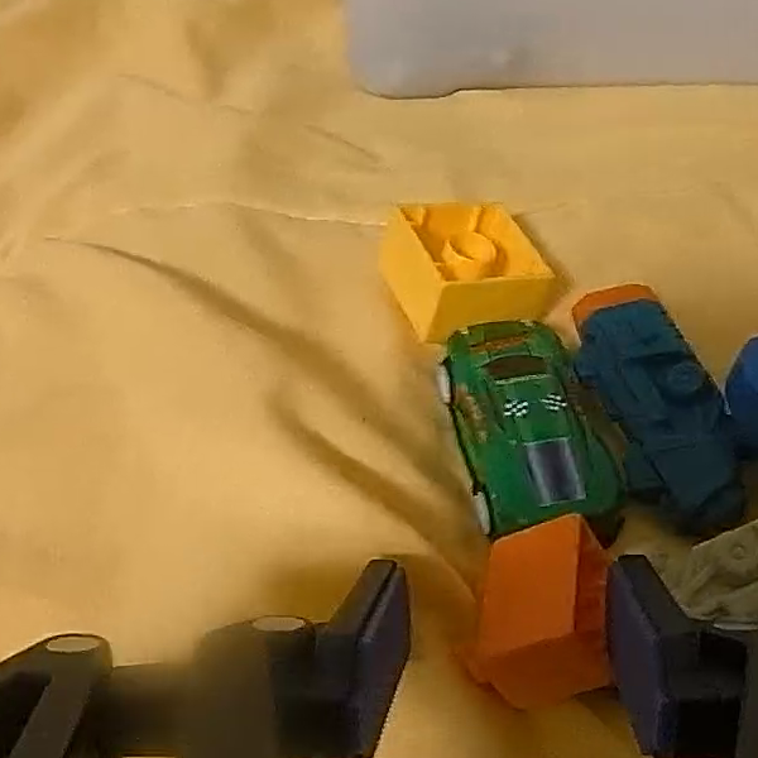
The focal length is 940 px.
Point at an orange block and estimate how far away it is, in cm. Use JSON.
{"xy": [540, 627], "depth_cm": 15.2}
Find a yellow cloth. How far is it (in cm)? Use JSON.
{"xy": [28, 258], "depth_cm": 23.5}
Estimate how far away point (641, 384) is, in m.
0.206
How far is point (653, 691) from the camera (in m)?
0.102
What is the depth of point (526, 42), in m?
0.327
